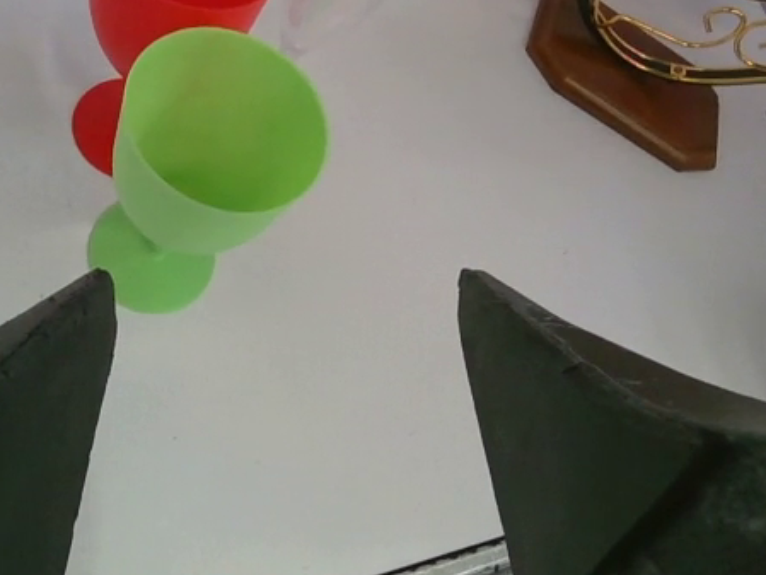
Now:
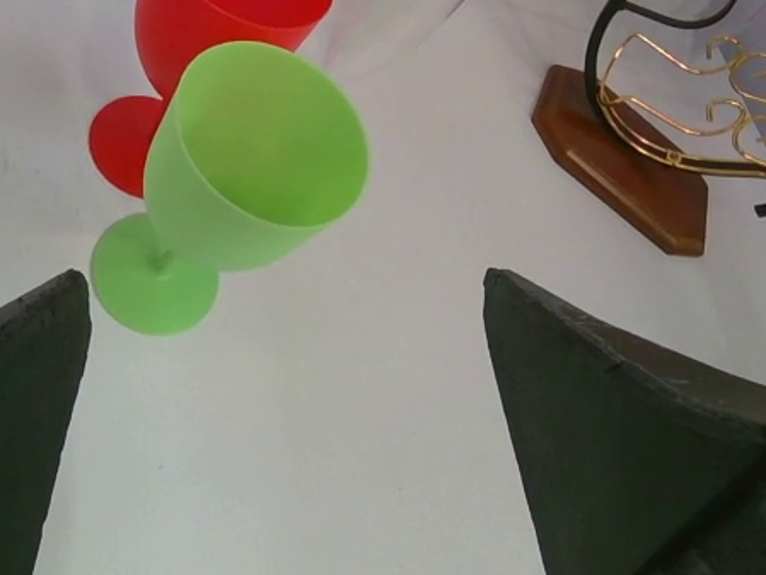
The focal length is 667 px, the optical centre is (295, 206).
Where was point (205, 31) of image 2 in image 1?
[154, 22]
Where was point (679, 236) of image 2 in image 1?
[689, 151]
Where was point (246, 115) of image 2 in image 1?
[208, 98]
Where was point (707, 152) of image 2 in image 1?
[710, 63]
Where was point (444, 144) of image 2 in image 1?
[434, 87]
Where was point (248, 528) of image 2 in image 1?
[264, 486]
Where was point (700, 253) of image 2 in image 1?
[712, 166]
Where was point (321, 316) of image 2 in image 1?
[320, 276]
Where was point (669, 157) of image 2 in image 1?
[673, 72]
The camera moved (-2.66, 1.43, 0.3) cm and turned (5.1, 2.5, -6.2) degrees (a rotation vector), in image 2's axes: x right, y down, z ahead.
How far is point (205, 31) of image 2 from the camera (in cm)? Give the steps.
In image 1: (154, 22)
Lens distortion: small
Corrected for the turn = (154, 22) rotated by (-5.1, -2.5, 6.2) degrees = (144, 68)
Disparity in x = 144 - 205 = -61 px
Pixels from centre = 144 - 295 = -151 px
Depth = (focal length * move right - pixels from centre * move ahead) / disparity = (667 * (-2.66) - (-151) * 0.3) / (-61) = (-1774.22 - (-45.3)) / (-61) = -1728.92 / (-61) = 28.3 cm
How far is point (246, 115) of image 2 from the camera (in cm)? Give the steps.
In image 1: (208, 98)
Lens distortion: small
Corrected for the turn = (208, 98) rotated by (-5.1, -2.5, 6.2) degrees = (188, 147)
Disparity in x = 188 - 246 = -58 px
Pixels from centre = 188 - 295 = -107 px
Depth = (focal length * move right - pixels from centre * move ahead) / disparity = (667 * (-2.66) - (-107) * 0.3) / (-58) = (-1774.22 - (-32.1)) / (-58) = -1742.12 / (-58) = 30.0 cm
